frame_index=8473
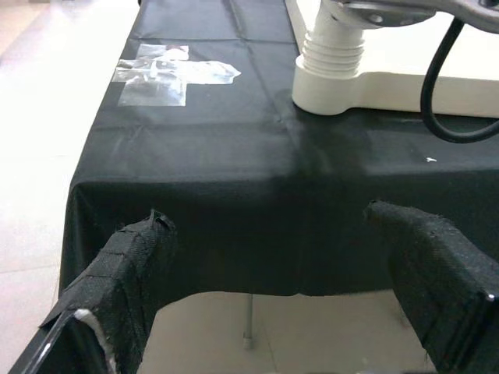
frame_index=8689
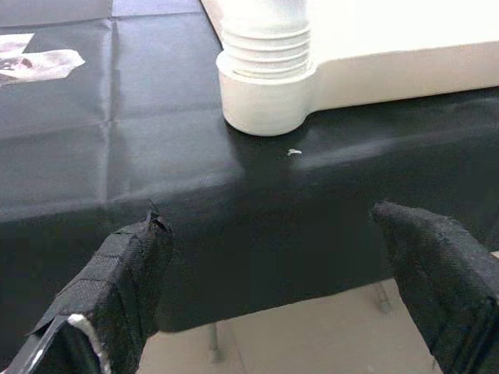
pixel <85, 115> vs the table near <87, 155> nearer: the table near <87, 155>
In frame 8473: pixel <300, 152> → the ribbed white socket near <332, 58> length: 0.08 m
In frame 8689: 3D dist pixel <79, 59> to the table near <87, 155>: 0.14 m
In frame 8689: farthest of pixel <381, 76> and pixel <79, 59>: pixel <79, 59>
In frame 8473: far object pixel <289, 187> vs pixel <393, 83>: pixel <393, 83>
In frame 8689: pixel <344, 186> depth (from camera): 0.19 m
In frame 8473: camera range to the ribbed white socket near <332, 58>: 0.25 m
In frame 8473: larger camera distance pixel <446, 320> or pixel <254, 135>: pixel <254, 135>
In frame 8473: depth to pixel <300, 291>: 0.27 m
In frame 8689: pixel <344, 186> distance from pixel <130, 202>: 0.12 m
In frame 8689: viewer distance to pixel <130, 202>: 0.17 m
